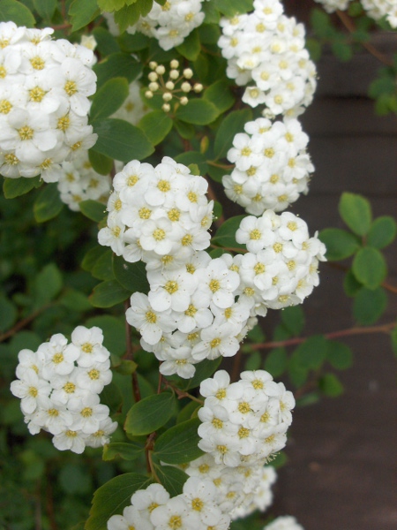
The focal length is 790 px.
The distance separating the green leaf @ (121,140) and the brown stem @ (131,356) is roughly seventy-four millimetres.
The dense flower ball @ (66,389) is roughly thirty-eight millimetres across.
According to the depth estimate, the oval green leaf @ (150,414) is two hundred fifty-five millimetres from the camera.
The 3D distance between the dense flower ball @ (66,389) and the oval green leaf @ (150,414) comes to twenty-eight millimetres.
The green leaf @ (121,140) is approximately thirteen millimetres in width.
